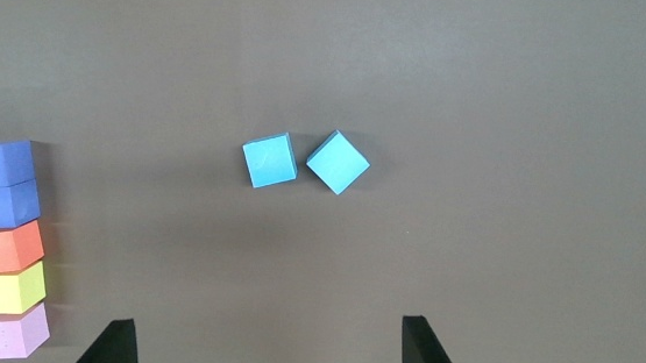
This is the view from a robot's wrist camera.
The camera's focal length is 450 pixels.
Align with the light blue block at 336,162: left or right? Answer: Right
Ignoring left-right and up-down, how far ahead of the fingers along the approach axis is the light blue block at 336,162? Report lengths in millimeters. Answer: Approximately 444 mm
